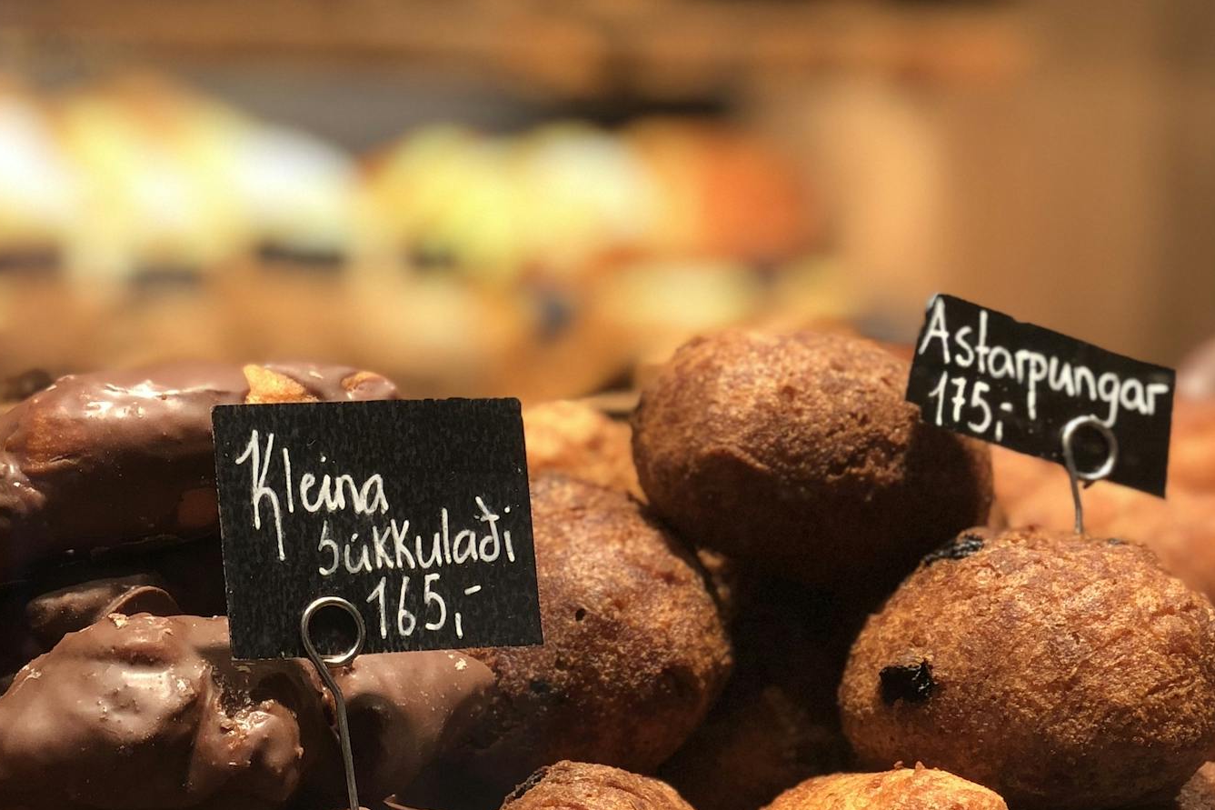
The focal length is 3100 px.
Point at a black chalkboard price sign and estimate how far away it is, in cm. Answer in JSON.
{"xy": [376, 523], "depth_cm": 59.7}
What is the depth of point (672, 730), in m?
0.66
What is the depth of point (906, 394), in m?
0.66
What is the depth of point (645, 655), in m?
0.65
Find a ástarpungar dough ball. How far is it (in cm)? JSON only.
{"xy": [1040, 675], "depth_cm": 61.7}
